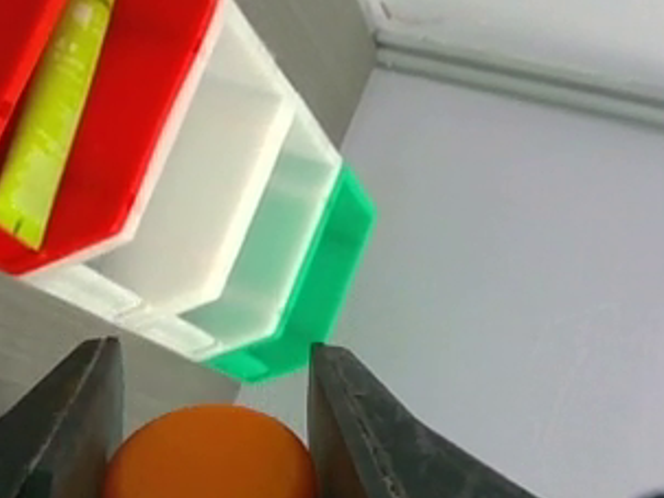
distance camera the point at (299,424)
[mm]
877 mm
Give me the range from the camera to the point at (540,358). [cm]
85.8 cm
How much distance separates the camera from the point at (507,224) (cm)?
90.1 cm
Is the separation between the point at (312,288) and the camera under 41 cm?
no
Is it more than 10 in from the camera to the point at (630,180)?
yes
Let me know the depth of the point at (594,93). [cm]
89.7 cm
